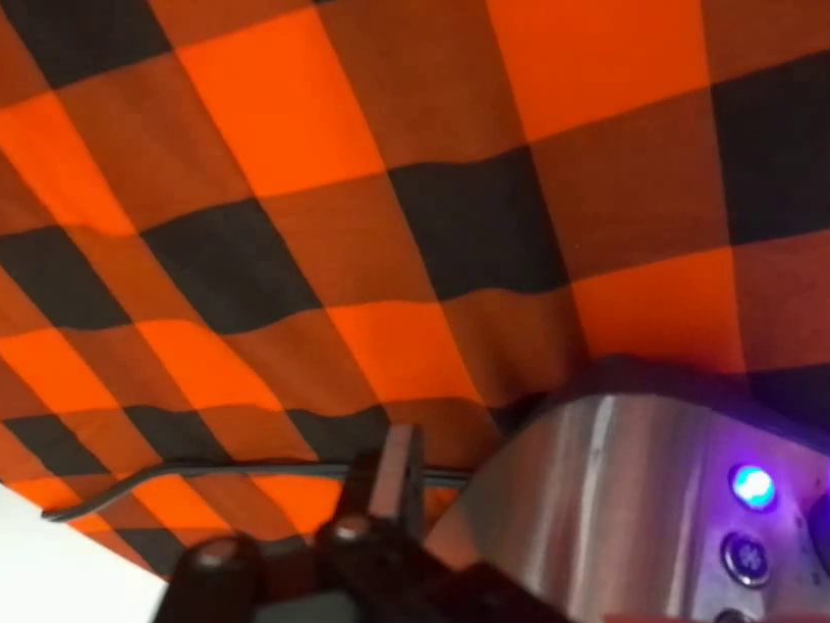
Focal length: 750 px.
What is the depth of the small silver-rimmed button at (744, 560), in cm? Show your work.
Physical size ≈ 1.0 cm
Edges: (744, 534), (744, 584)
Size in the image = 584 - 534 = 50 px
Distance = focal length × physical size / size in the image = 750 × 1.0 / 50 = 15.0 cm
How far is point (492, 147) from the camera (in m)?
0.167
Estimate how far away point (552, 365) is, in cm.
20.8
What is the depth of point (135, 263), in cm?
22.5
